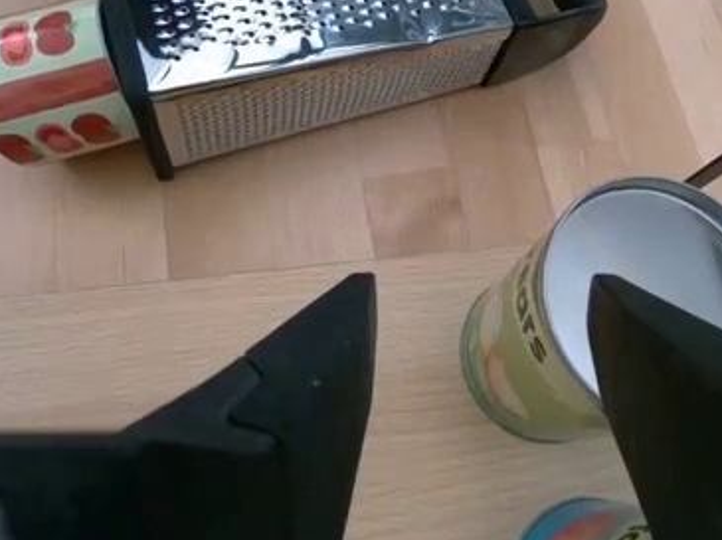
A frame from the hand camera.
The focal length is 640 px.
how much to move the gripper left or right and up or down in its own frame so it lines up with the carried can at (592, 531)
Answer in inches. Right: 1.4 inches and down: 3.7 inches
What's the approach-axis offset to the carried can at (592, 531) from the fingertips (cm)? Roughly 4.1 centimetres
